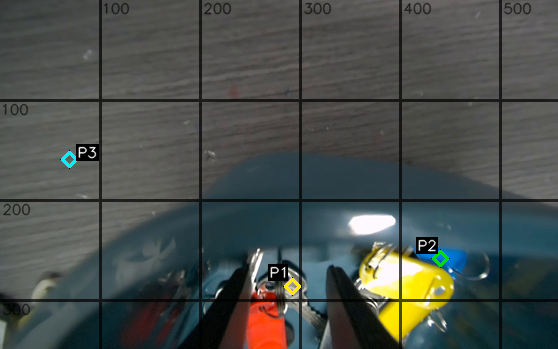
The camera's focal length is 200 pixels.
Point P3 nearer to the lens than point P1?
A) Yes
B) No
A
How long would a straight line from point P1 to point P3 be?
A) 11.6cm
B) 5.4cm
A
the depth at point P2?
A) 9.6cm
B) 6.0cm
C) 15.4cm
A
